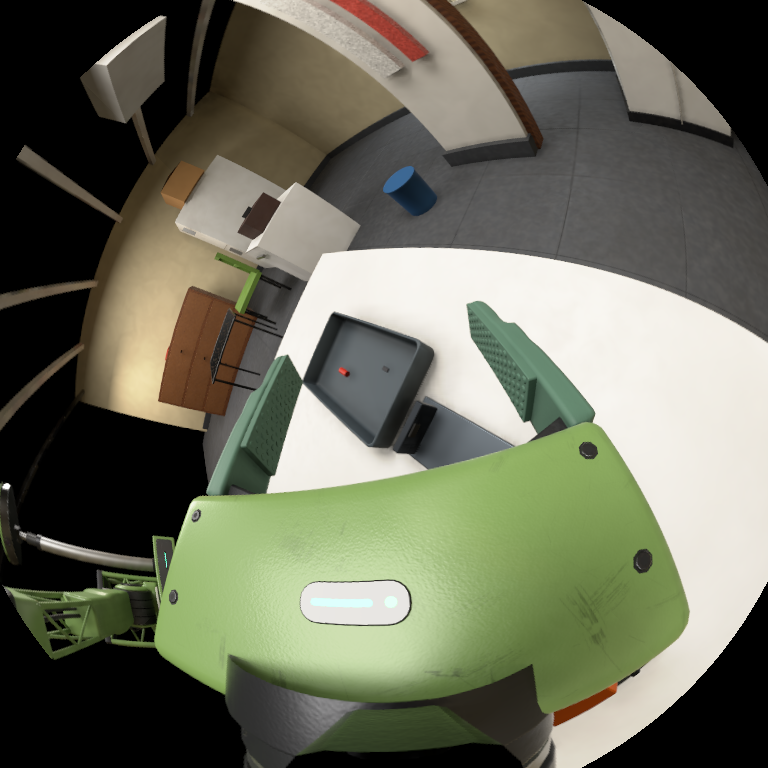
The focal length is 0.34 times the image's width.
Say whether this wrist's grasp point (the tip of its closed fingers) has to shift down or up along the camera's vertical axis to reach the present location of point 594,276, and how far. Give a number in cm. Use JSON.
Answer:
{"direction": "up", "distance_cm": 8.8}

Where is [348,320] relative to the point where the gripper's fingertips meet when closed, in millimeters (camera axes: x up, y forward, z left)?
(89, 299, 59)

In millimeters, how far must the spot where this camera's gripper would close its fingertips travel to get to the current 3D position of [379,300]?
289

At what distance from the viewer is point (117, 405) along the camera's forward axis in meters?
3.254

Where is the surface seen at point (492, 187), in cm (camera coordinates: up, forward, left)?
(116.9, 114.4, -64.5)

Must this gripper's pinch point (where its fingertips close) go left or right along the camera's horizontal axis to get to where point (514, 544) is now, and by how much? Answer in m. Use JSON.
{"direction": "right", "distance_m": 0.023}

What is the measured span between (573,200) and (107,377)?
21.914 feet

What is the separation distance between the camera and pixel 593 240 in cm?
72.9

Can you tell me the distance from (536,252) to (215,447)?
5.063 m

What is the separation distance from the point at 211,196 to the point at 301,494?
14.463 ft

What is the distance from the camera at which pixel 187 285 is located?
3596 mm

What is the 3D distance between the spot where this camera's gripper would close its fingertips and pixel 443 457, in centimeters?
16.8

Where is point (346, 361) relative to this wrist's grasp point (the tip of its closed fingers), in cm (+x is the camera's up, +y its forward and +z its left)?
(1.5, 28.0, 5.9)

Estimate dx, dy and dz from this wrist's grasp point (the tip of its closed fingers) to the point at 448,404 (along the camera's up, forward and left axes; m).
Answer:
(-0.045, 0.139, -0.075)

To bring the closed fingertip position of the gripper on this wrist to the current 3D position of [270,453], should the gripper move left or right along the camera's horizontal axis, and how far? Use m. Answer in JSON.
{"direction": "left", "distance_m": 0.046}

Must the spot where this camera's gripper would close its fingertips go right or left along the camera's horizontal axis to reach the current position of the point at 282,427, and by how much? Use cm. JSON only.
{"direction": "left", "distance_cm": 4.7}

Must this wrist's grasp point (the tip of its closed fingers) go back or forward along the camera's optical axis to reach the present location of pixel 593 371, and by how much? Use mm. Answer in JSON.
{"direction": "forward", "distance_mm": 37}

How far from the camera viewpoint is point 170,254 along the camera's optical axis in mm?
3143

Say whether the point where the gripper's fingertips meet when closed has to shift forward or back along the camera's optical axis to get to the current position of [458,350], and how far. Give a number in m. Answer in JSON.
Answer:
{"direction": "forward", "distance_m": 0.145}

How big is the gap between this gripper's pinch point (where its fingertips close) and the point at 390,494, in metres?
0.108
